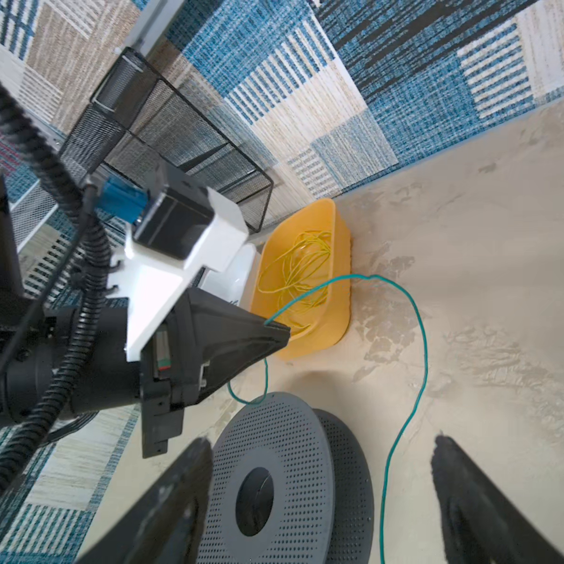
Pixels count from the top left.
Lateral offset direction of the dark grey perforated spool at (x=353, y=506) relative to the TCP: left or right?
The dark grey perforated spool at (x=353, y=506)? right.
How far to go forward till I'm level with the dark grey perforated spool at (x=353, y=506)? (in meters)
The dark grey perforated spool at (x=353, y=506) is 0.123 m ahead.
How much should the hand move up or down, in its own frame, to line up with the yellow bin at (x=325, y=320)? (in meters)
The up/down offset of the yellow bin at (x=325, y=320) from the tool axis, in the tool frame, is 0.134 m down.
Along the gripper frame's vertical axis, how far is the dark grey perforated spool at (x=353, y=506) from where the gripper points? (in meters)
The gripper's vertical error to the dark grey perforated spool at (x=353, y=506), expressed in its own frame, is 0.243 m down.
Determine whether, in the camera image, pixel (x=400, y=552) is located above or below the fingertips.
Pixel (x=400, y=552) appears below the fingertips in the camera image.
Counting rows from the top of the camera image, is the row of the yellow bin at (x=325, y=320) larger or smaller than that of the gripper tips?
The row number is smaller for the yellow bin at (x=325, y=320).
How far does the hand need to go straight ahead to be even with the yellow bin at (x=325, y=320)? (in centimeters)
27.0 cm or so.
